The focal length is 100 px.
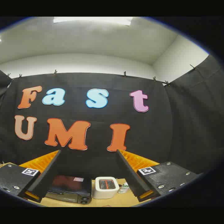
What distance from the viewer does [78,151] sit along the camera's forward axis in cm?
63.9

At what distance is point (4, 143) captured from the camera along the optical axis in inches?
20.40

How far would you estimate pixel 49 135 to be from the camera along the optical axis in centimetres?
62.3

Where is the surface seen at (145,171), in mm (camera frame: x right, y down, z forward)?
(35, 62, 76)

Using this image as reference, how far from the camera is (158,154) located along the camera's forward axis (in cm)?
76.8

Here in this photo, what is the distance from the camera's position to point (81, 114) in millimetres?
714

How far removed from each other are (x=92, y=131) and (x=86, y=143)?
0.351 feet

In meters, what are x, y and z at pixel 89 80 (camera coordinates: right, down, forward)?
(-0.177, -0.311, 0.808)

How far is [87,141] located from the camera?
26.30 inches

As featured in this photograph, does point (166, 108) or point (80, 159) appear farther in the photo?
point (166, 108)

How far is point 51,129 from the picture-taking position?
63.8 centimetres

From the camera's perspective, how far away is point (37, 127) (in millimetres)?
627

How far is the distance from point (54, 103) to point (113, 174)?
30.84 inches

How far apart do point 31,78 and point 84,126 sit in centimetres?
79.1

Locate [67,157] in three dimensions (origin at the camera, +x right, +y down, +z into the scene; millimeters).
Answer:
(-305, 377, 613)

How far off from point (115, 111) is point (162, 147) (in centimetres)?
57.4

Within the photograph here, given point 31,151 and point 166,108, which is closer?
point 31,151

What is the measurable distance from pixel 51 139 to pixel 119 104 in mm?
598

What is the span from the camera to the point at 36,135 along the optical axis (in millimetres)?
609

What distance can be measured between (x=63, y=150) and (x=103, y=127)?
1.153ft

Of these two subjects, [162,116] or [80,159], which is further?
[162,116]
